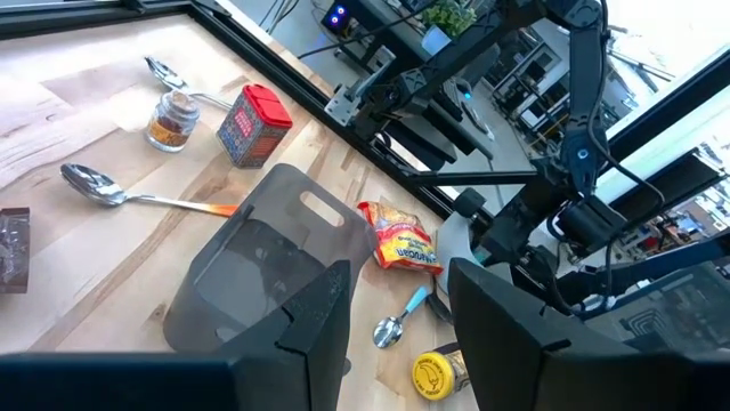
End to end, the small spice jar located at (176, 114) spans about 6.6 cm.
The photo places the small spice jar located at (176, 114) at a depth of 37.9 cm.
